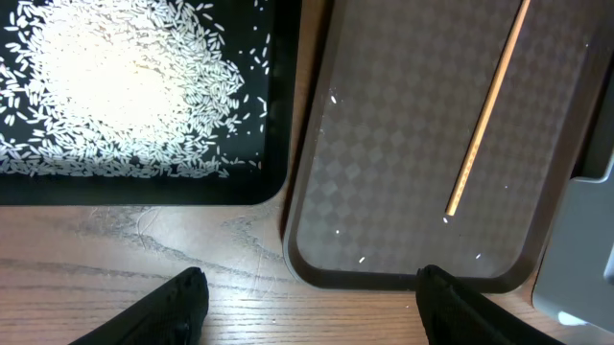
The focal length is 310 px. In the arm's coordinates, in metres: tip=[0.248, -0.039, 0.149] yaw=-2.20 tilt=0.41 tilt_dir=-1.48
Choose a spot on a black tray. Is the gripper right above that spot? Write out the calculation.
Black tray: pixel (252, 185)
Going straight down, the gripper lands at: (247, 184)
Gap right in the image ≈ 0.005 m
Gap up in the image ≈ -0.001 m
Image right, in the arm's axes = (cos(yaw), sin(yaw)) = (cos(-2.20), sin(-2.20)) = (-0.589, -0.808)
Image up, in the arm's axes = (-sin(yaw), cos(yaw)) = (0.808, -0.589)
Move = gap right × image right + gap up × image up = 0.005 × (-0.589, -0.808) + (-0.001) × (0.808, -0.589) = (-0.004, -0.003) m
New position = tip + move = (0.248, -0.039) + (-0.004, -0.003) = (0.244, -0.042) m
Length of the move = √((-0.004)² + (-0.003)²) = 0.005 m
Lined up (within 0.02 m)? 0.005 < 0.02, so yes
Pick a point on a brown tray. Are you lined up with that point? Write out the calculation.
Brown tray: pixel (413, 54)
Going straight down, the gripper lands at: (247, 184)
Gap right in the image ≈ 0.140 m
Gap up in the image ≈ 0.101 m
Image right, in the arm's axes = (cos(yaw), sin(yaw)) = (cos(-2.20), sin(-2.20)) = (-0.589, -0.808)
Image up, in the arm's axes = (-sin(yaw), cos(yaw)) = (0.808, -0.589)
Move = gap right × image right + gap up × image up = 0.140 × (-0.589, -0.808) + 0.101 × (0.808, -0.589) = (-0.001, -0.173) m
New position = tip + move = (0.248, -0.039) + (-0.001, -0.173) = (0.247, -0.212) m
Length of the move = √((-0.001)² + (-0.173)²) = 0.173 m
Lined up (within 0.02 m)? 0.173 ≥ 0.02, so no
